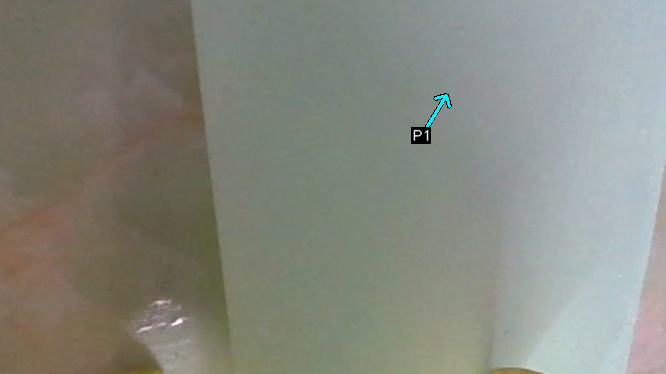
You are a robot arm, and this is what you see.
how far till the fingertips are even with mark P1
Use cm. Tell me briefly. Around 1.6 cm forward.
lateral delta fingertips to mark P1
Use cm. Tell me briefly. Just about 1.7 cm right.
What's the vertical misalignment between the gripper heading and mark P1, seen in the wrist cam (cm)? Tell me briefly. Target offset 3.6 cm up.
